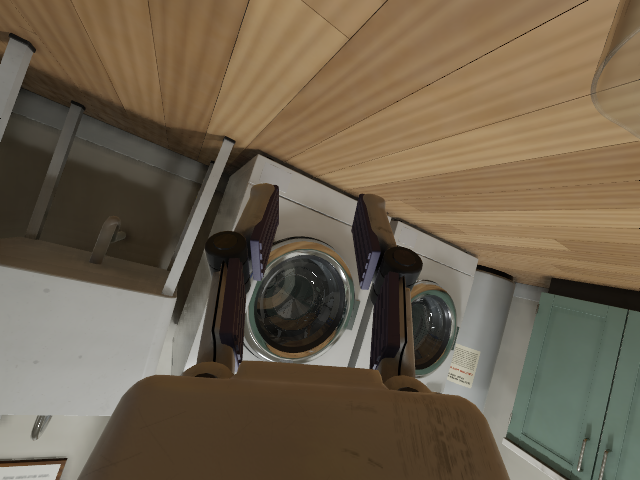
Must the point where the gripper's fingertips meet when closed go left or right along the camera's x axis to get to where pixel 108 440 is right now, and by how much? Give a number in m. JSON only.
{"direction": "left", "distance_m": 0.032}

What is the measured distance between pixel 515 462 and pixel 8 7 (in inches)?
108.31

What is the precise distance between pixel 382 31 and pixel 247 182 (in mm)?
635

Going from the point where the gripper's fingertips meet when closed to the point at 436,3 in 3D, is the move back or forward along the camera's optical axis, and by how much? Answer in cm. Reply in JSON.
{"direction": "forward", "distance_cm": 14.7}

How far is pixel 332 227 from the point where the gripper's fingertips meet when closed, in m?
0.89

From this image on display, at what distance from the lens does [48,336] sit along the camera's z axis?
0.69m

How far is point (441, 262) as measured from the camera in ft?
4.32

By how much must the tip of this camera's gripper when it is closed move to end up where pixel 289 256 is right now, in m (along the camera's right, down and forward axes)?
(-0.099, 0.062, 0.772)

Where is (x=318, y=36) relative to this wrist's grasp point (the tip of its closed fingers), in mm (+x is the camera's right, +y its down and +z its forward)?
(0, -268, 235)

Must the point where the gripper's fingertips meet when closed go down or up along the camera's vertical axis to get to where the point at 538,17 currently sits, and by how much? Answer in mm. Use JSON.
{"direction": "up", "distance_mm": 208}

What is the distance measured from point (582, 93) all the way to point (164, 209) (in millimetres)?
1423

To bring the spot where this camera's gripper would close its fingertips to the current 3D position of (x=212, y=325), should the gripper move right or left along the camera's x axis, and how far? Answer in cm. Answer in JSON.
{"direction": "left", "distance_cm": 2.8}

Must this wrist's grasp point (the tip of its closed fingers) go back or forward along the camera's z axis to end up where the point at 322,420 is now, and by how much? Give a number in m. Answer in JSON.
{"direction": "back", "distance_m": 0.087}

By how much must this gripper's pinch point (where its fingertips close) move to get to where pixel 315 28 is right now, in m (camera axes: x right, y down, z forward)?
(-0.004, -0.270, 0.224)

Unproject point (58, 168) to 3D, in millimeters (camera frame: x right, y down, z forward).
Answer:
(-949, -260, 996)

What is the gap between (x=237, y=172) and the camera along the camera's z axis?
116.9cm

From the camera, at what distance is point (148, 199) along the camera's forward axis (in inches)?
49.60

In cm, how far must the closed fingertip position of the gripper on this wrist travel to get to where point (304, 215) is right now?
83.8

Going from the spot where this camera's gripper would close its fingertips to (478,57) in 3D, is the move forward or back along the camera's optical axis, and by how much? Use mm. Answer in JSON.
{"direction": "forward", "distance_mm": 192}

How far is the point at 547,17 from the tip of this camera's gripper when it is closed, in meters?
0.33
